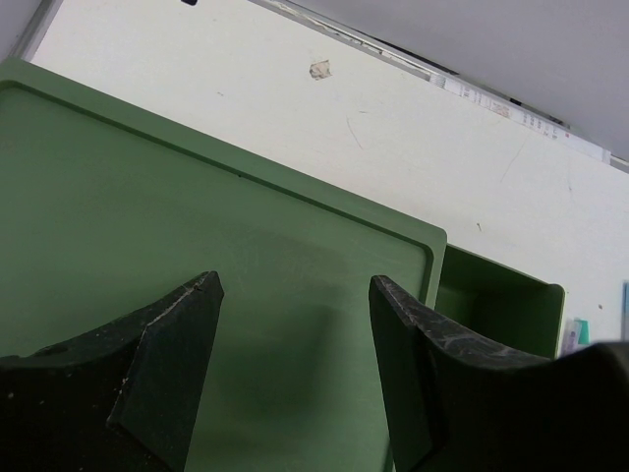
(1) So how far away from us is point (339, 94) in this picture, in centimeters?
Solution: 44.9 cm
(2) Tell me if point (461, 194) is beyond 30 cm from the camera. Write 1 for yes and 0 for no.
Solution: 1
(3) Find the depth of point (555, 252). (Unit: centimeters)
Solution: 49.6 cm
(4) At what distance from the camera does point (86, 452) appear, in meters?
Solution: 0.068 m
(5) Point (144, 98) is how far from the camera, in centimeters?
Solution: 38.1 cm
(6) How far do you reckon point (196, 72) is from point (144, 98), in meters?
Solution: 0.061 m
